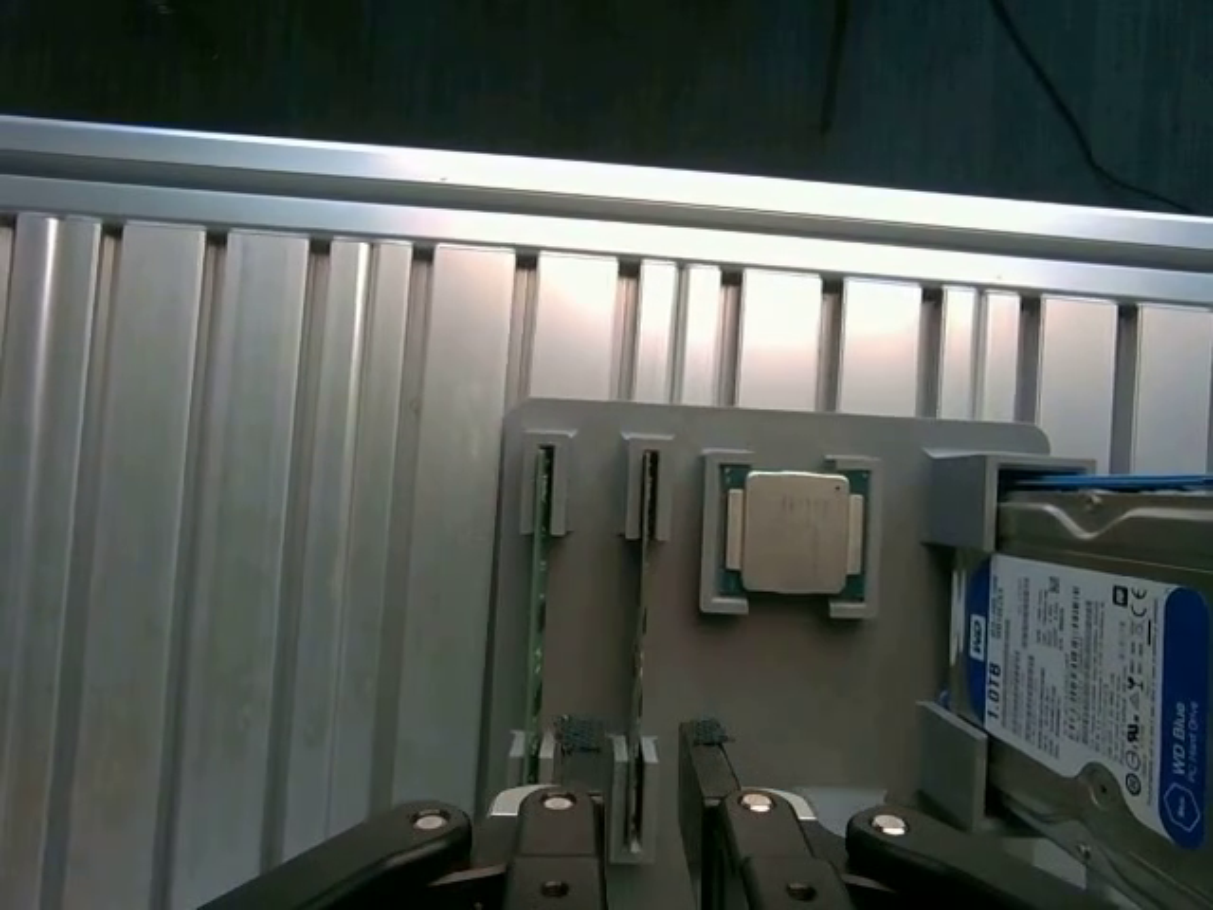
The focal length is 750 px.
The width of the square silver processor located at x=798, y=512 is 3.8 centimeters.
